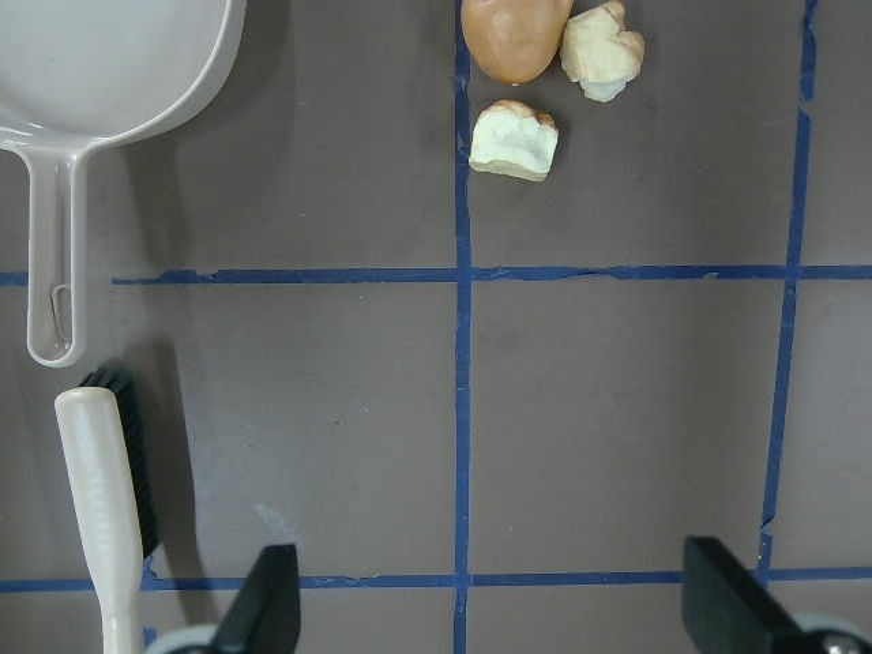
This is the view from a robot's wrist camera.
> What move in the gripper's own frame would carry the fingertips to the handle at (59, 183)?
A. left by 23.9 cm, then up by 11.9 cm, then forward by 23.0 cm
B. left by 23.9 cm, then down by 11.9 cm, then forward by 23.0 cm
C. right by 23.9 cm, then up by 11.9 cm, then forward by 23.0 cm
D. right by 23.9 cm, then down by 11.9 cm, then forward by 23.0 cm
A. left by 23.9 cm, then up by 11.9 cm, then forward by 23.0 cm
